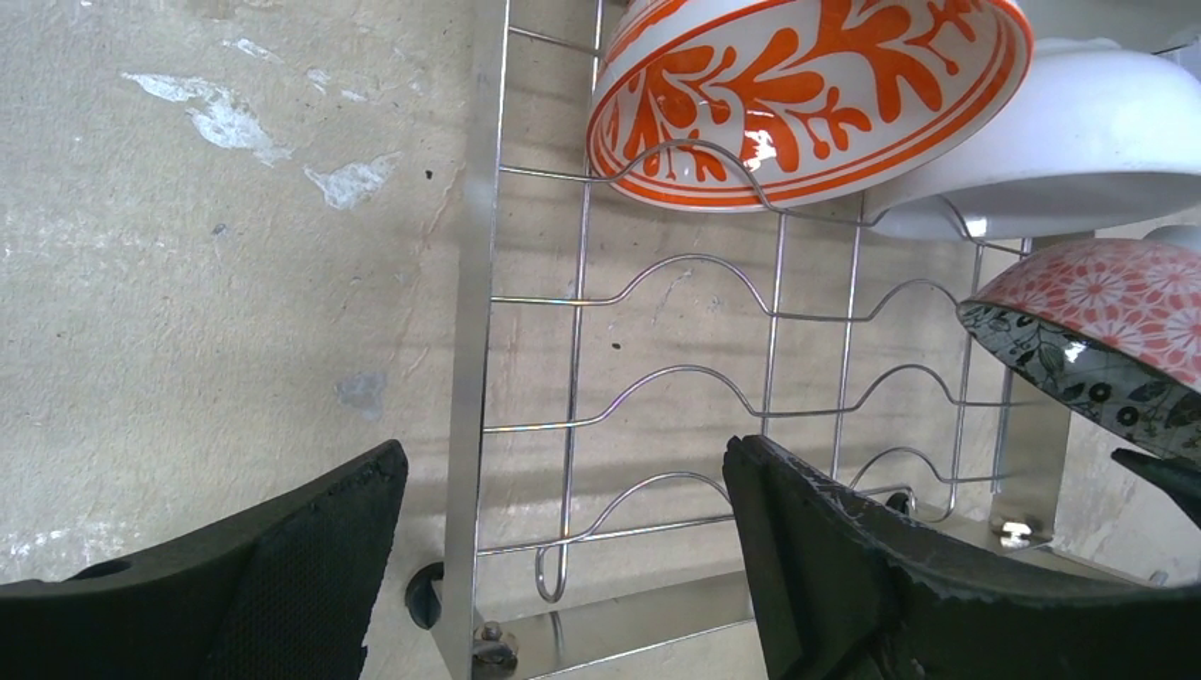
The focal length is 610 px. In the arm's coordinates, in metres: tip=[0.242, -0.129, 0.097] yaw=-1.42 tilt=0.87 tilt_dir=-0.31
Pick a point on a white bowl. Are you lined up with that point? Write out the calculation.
White bowl: at (1082, 162)
Where the gripper would land if it went straight down: (475, 397)
Gap right in the picture ≈ 0.147 m
Gap up in the picture ≈ 0.077 m
Picture right, in the arm's axes = (cos(yaw), sin(yaw)) = (cos(-1.42), sin(-1.42)) = (0.150, -0.989)
Picture up, in the arm's axes = (-sin(yaw), cos(yaw)) = (0.989, 0.150)
Move = gap right · picture right + gap up · picture up = 0.147 · (0.150, -0.989) + 0.077 · (0.989, 0.150) = (0.098, -0.134) m
Goal = tip + move = (0.242, -0.129) + (0.098, -0.134) = (0.340, -0.263) m
Length of the move = √(0.098² + (-0.134)²) = 0.166 m
Lined up (within 0.02 m)? 0.166 ≥ 0.02, so no
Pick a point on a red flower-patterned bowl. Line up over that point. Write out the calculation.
Red flower-patterned bowl: at (836, 88)
Where the gripper would land if it went straight down: (475, 397)
Gap right in the picture ≈ 0.104 m
Gap up in the picture ≈ 0.108 m
Picture right, in the arm's axes = (cos(yaw), sin(yaw)) = (cos(-1.42), sin(-1.42)) = (0.150, -0.989)
Picture up, in the arm's axes = (-sin(yaw), cos(yaw)) = (0.989, 0.150)
Move = gap right · picture right + gap up · picture up = 0.104 · (0.150, -0.989) + 0.108 · (0.989, 0.150) = (0.122, -0.087) m
Goal = tip + move = (0.242, -0.129) + (0.122, -0.087) = (0.364, -0.216) m
Length of the move = √(0.122² + (-0.087)²) = 0.150 m
Lined up before the move (within 0.02 m)? 0.150 ≥ 0.02, so no
